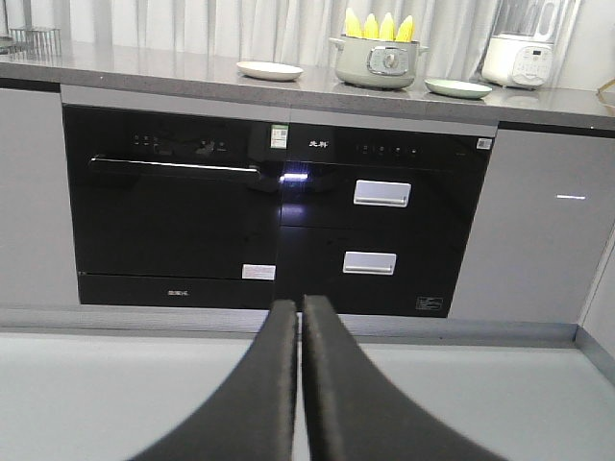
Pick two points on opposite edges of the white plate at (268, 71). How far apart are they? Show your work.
Physical size ≈ 17.9 cm
Edges: (237, 68), (300, 75)
Size in the image = √((300 − 237)² + (75 − 68)²) = 63 px
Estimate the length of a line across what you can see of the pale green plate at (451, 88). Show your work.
Physical size ≈ 18.2 cm
Edges: (424, 85), (489, 93)
Size in the image = √((489 − 424)² + (93 − 85)²) = 65 px
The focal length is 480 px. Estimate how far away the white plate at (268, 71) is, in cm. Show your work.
Distance from the camera = focal length × physical size ÷ size in the image = 480 × 17.9 ÷ 63 = 136.4 cm
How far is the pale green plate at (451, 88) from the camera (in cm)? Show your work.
Distance from the camera = focal length × physical size ÷ size in the image = 480 × 18.2 ÷ 65 = 134.4 cm
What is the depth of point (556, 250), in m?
1.523
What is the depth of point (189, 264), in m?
1.436
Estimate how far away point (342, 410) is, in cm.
7.1
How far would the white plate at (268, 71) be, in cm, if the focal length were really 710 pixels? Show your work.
Distance from the camera = focal length × physical size ÷ size in the image = 710 × 17.9 ÷ 63 = 201.7 cm
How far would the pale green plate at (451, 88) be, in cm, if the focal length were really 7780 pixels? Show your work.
Distance from the camera = focal length × physical size ÷ size in the image = 7780 × 18.2 ÷ 65 = 2178.4 cm
